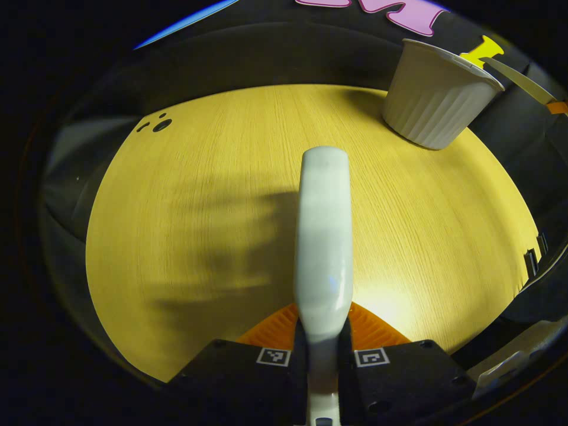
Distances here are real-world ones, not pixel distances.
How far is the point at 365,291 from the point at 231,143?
0.273 meters

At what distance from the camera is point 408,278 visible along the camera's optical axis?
163mm

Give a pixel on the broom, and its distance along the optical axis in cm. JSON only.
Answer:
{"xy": [324, 236], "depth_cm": 9.7}

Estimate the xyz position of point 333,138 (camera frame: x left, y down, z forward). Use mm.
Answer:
(-68, -126, 252)

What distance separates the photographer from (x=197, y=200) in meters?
0.214

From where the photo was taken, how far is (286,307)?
0.114 m

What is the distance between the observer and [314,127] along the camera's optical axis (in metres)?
0.264

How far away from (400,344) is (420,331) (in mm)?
151

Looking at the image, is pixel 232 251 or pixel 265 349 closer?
pixel 265 349

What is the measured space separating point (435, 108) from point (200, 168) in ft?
1.123

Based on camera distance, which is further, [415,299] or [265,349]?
[415,299]

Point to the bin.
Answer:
(436, 98)

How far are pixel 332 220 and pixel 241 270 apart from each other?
122 millimetres

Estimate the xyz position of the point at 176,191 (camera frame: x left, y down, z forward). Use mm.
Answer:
(145, -32, 221)

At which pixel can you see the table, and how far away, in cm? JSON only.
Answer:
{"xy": [208, 177], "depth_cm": 22.7}

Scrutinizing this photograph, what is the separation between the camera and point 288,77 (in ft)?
0.990

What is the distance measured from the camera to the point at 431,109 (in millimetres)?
169

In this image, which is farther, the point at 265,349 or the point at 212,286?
the point at 212,286

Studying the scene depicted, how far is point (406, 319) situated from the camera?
0.465 ft

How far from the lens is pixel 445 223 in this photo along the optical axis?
188 mm
